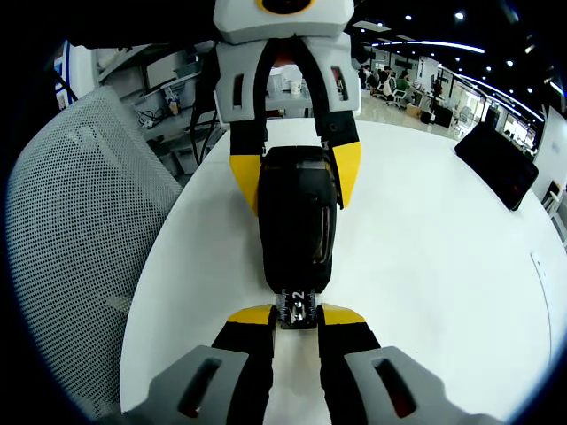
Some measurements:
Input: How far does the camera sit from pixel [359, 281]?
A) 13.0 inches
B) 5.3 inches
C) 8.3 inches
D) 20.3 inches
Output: B
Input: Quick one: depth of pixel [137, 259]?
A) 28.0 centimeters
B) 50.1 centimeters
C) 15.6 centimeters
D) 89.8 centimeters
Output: C
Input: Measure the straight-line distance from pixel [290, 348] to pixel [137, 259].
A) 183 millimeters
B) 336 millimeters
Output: A
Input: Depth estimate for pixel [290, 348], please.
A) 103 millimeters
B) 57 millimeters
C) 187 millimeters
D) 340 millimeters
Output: A
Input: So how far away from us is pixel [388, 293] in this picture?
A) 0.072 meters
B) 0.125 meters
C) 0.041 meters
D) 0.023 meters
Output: B
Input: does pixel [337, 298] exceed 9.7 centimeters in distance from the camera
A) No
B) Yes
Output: B
